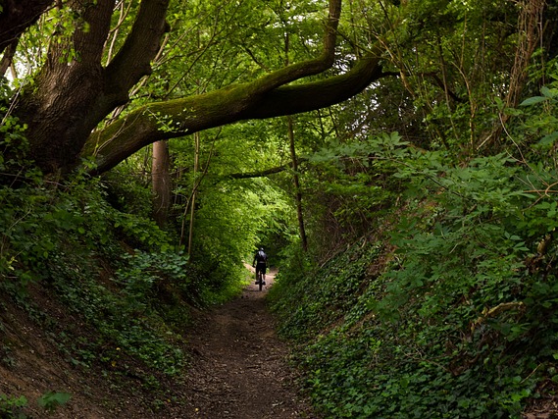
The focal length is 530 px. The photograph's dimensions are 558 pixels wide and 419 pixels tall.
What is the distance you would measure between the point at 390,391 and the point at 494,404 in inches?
58.1

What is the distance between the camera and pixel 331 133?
584 inches

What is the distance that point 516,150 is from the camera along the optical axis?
7.75m

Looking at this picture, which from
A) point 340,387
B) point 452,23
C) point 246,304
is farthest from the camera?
point 246,304

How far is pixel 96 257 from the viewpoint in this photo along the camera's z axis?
10473 mm

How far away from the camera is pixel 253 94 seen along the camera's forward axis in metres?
8.71

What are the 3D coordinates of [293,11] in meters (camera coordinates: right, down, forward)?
(0.35, -4.67, 12.52)

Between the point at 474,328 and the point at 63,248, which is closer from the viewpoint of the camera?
the point at 474,328

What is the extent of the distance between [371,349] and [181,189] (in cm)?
973

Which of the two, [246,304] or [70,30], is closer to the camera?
[70,30]

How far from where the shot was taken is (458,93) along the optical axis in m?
8.78

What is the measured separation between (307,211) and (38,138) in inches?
445

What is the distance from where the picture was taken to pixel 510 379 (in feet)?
15.1

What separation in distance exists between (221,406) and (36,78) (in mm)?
5018

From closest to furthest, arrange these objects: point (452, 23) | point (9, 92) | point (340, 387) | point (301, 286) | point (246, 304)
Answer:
point (9, 92) → point (340, 387) → point (452, 23) → point (301, 286) → point (246, 304)

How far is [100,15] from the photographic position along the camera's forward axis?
6.65 meters

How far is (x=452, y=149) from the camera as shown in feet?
26.5

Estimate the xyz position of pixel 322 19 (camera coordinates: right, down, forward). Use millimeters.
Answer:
(810, -3573, 9979)

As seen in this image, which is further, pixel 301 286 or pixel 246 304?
pixel 246 304

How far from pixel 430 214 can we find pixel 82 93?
5.77 metres

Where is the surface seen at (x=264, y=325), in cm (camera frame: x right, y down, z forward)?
(-40, 312, 1431)

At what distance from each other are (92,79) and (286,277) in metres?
12.9

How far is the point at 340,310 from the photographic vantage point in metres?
10.8
